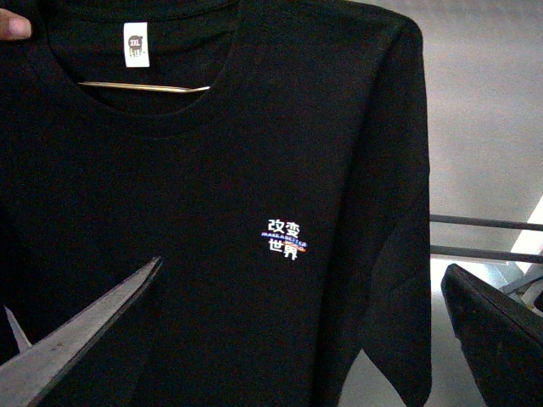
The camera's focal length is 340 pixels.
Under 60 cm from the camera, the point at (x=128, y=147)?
yes
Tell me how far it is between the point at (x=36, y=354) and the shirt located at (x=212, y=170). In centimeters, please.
22.0 cm
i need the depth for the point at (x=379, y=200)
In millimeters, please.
290 mm
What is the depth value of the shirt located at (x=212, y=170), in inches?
10.8 in
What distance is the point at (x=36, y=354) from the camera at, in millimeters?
64 mm
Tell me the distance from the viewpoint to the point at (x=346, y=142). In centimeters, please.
26.5 cm
